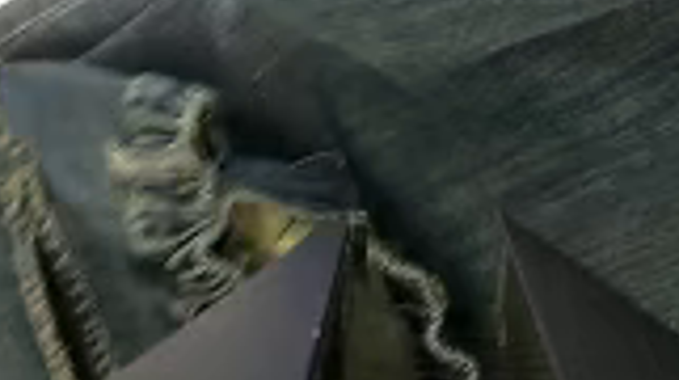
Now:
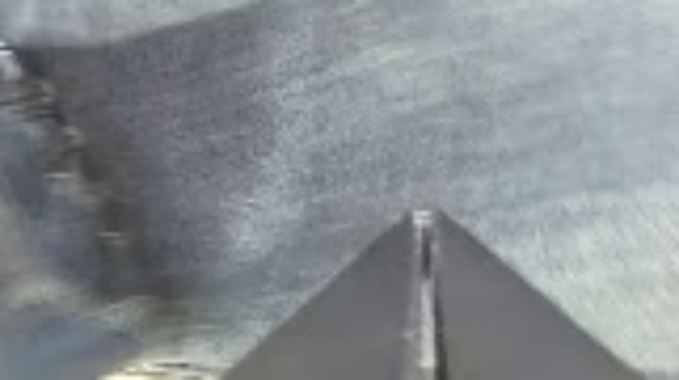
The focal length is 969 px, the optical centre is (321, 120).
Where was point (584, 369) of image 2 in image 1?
on the gripper
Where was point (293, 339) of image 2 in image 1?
on the gripper
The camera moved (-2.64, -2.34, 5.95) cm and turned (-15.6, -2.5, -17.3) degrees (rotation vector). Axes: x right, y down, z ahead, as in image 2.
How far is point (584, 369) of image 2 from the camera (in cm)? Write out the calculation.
Same point in image 1: it moves with the camera, so can't triangulate
Depth by eye ~ 10.9 cm
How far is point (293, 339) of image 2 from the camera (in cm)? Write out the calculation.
Same point in image 1: it moves with the camera, so can't triangulate
Depth by eye ~ 11.7 cm
